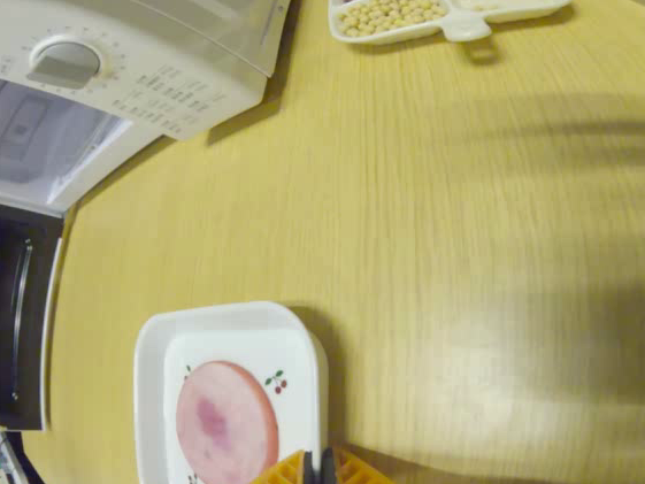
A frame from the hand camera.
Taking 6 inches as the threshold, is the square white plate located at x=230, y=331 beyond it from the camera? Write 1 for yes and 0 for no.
1
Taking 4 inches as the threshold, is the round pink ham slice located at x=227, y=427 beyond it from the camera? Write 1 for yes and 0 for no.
1
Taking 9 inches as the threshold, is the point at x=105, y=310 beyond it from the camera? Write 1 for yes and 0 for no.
1
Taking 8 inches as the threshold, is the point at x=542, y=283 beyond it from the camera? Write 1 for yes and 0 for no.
0
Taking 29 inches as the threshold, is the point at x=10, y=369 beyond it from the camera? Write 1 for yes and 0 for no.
0
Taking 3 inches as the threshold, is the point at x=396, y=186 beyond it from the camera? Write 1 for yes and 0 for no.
1
